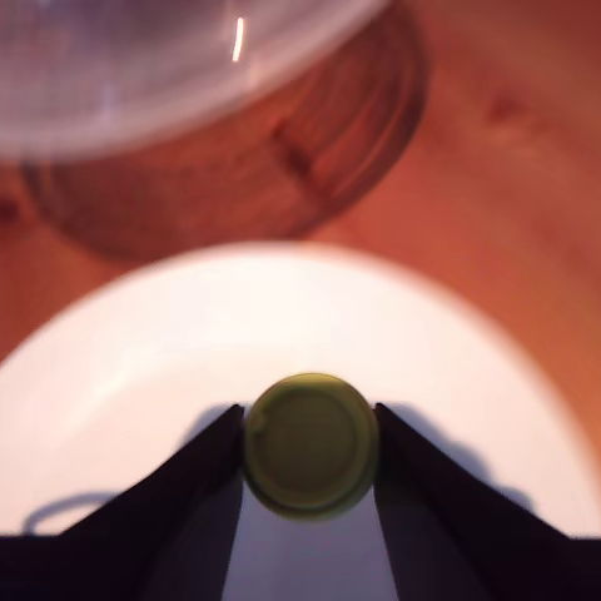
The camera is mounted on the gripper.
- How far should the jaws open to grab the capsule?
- 1.1 inches
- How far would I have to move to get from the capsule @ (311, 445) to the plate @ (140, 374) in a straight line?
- 3.7 inches
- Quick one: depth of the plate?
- 7.5 inches
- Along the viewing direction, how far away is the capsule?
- 4.6 inches
